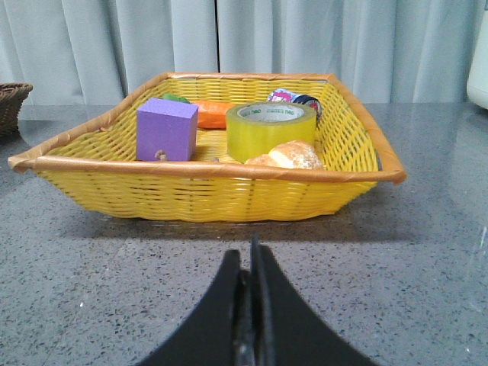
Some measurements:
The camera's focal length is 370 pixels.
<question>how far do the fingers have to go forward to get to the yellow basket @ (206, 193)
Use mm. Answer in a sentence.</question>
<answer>In the gripper's forward direction, the gap from the tips to the yellow basket @ (206, 193) measures 159 millimeters.</answer>
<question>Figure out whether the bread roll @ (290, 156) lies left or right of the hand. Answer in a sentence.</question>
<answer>In the photo, the bread roll @ (290, 156) is found to the right of the gripper.</answer>
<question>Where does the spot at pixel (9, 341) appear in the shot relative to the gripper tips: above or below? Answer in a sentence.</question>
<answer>The spot at pixel (9, 341) appears below the gripper tips in the shot.</answer>
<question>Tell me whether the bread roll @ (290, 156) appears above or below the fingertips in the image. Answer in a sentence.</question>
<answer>In the image, the bread roll @ (290, 156) is above the fingertips.</answer>
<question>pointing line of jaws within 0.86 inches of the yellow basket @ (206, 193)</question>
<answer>No</answer>
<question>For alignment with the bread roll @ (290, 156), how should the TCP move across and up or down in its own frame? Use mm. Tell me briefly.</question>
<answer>Move the gripper 37 millimeters right and 26 millimeters down.</answer>
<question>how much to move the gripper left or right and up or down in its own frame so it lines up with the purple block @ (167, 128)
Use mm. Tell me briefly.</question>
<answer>The gripper should go 87 millimeters left and 27 millimeters down.</answer>
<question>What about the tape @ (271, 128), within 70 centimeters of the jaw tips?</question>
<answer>Yes</answer>
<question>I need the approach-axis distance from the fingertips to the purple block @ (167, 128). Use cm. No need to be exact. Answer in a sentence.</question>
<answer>Measured along the approach axis, the fingertips are short of the purple block @ (167, 128) by 31 centimeters.</answer>
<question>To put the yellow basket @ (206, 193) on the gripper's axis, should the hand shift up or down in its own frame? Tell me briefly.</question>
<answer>It's down in the gripper's frame.</answer>
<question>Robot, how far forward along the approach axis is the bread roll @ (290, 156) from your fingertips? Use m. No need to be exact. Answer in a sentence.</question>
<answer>Counting only the direction the gripper points, the bread roll @ (290, 156) is ahead of the jaw tips by 0.20 meters.</answer>
